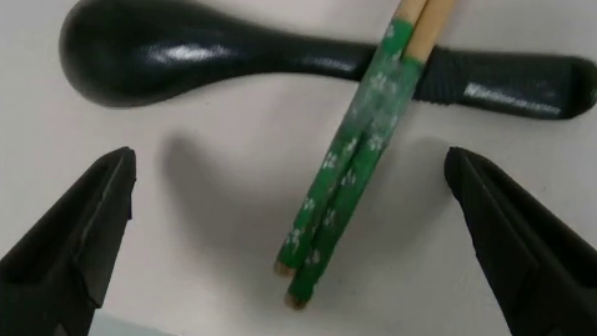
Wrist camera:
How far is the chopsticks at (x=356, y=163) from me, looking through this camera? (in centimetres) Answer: 12.8 cm, roughly.
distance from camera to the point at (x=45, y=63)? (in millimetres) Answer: Around 165 mm.
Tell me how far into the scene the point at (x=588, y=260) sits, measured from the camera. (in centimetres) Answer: Somewhere near 8.6 cm.
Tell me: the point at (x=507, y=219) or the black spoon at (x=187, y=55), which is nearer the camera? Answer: The point at (x=507, y=219), it seems.
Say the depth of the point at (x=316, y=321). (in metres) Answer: I'd estimate 0.157 m.
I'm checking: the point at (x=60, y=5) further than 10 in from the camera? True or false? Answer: False
